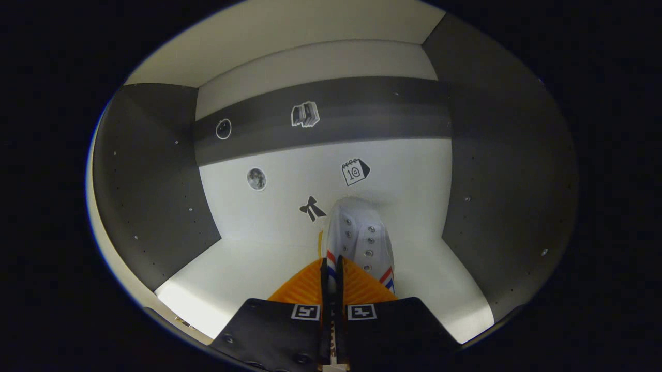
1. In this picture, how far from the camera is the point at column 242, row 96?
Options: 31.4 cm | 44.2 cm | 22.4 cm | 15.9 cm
22.4 cm
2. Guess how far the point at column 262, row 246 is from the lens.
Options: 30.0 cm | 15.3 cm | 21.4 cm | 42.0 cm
30.0 cm
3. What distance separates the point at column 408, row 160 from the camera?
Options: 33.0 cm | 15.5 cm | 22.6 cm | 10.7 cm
22.6 cm
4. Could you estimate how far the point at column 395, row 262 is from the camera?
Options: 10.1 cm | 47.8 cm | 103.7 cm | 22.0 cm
22.0 cm
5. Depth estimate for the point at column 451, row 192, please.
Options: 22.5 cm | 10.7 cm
22.5 cm
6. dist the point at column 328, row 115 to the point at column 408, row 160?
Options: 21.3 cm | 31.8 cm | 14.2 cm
14.2 cm
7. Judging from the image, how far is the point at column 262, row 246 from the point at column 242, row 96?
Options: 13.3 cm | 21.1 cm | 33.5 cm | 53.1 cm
33.5 cm
